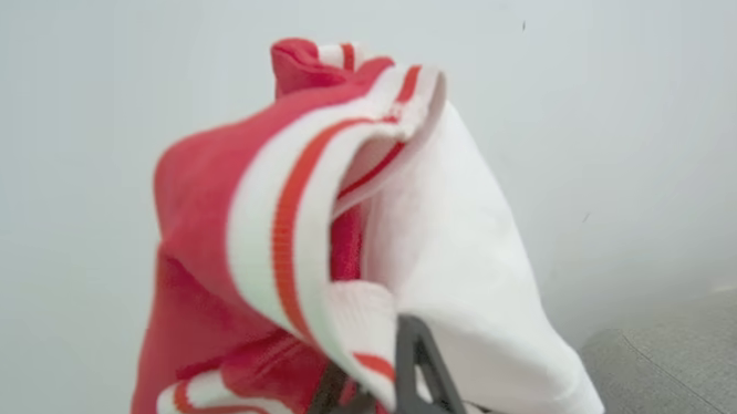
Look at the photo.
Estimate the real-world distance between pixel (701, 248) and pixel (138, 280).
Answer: 91.8 centimeters
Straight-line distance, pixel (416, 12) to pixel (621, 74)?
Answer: 31.2 centimeters
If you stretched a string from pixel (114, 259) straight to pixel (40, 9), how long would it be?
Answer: 24.0 centimeters
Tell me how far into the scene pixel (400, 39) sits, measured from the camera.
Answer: 61.0 centimeters
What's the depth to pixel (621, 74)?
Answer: 73.9 centimeters
